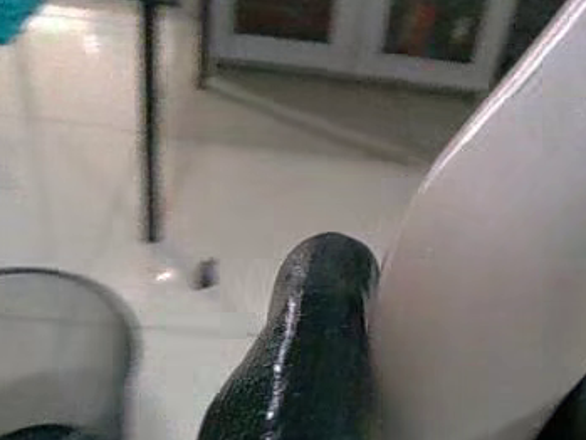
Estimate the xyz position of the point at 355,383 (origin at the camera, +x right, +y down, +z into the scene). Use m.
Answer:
(0.005, 0.014, 0.057)

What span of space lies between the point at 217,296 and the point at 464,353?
906 mm

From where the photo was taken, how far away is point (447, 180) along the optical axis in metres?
0.060

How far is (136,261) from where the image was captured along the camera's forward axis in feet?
3.262

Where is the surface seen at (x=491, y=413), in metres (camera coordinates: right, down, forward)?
(0.019, 0.018, 0.062)

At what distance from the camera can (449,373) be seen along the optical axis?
6.2cm

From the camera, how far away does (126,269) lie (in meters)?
0.982

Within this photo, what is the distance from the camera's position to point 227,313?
3.057 feet

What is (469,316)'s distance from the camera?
0.195 ft

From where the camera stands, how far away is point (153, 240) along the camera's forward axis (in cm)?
102.9

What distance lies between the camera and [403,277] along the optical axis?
0.209 feet

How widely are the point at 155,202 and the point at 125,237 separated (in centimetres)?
7.9

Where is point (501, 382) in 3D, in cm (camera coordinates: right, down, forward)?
(1.9, 1.5, 6.0)

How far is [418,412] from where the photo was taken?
2.57 inches

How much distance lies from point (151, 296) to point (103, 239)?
0.438 ft

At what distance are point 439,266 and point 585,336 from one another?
1.4 cm

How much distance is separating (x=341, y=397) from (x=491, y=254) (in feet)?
0.057
